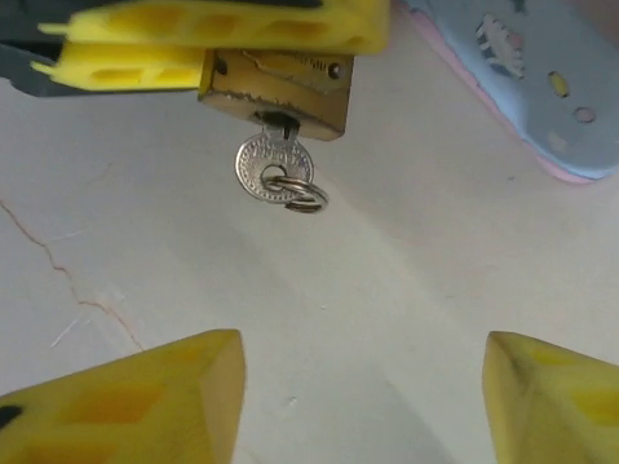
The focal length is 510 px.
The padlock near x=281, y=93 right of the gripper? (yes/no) no
